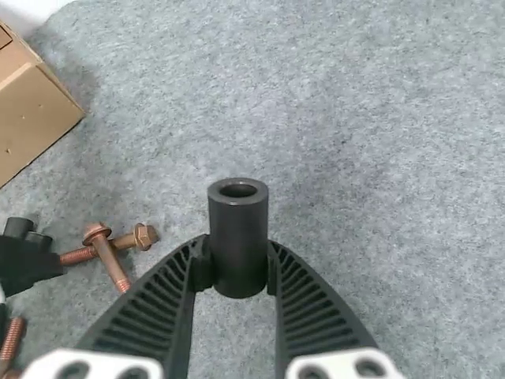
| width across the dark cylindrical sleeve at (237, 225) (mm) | 20 |
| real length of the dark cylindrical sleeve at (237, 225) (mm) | 42 |
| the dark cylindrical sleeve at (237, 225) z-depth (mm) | 111 |
